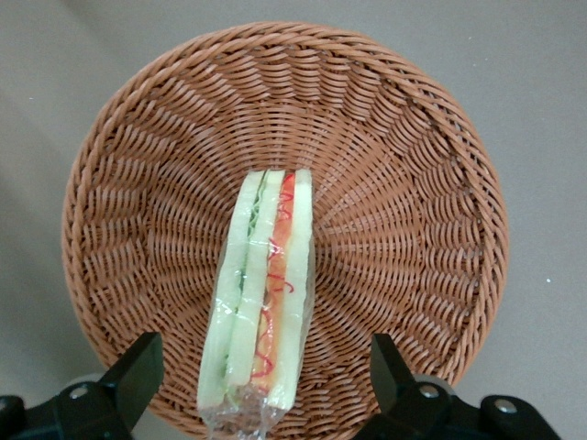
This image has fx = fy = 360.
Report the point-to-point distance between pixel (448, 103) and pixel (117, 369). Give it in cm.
Around 21.3 cm

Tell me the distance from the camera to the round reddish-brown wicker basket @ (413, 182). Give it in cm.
Around 26.4 cm

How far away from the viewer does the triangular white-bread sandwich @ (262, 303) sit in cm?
Around 19.0 cm

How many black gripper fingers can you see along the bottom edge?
Two gripper fingers

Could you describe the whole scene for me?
A round, reddish-brown woven basket sits on a plain grey surface, seen from above. Inside it lies a sandwich in clear wrap, with pale bread and green, orange and red filling. Two black gripper fingers reach in from the bottom corners.

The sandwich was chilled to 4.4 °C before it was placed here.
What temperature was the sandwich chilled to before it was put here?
It was chilled to 4.4 °C.

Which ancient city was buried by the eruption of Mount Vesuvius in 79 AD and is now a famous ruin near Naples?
Pompeii was buried by that eruption.

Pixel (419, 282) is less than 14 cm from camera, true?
Nope

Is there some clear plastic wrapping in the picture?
Yes, there is clear plastic wrapping in view.

